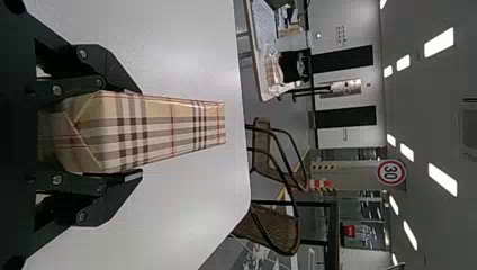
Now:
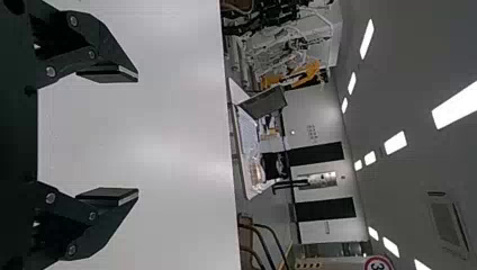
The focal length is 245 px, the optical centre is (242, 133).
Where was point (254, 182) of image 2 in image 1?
[270, 83]
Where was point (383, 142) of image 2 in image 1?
[423, 43]
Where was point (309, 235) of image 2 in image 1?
[327, 141]
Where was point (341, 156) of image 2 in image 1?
[370, 62]
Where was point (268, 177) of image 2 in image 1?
[286, 79]
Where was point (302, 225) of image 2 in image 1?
[320, 132]
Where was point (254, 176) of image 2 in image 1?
[271, 75]
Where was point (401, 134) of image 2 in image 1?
[448, 32]
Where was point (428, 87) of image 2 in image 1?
out of view
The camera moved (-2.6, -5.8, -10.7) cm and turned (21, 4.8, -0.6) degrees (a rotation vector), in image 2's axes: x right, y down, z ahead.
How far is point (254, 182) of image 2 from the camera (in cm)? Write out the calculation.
In image 1: (270, 83)
Lens distortion: small
Without the rotation = (270, 83) rotated by (-21, -4.8, 0.6) degrees = (249, 174)
Parallax in y = 174 - 182 = -8 px, too small to triangulate
Estimated depth ≈ 118.9 cm
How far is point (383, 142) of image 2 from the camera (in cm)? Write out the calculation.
In image 1: (423, 43)
Lens distortion: small
Without the rotation = (423, 43) rotated by (-21, -4.8, 0.6) degrees = (384, 140)
Parallax in y = 140 - 142 = -2 px, too small to triangulate
Estimated depth ≈ 544.6 cm
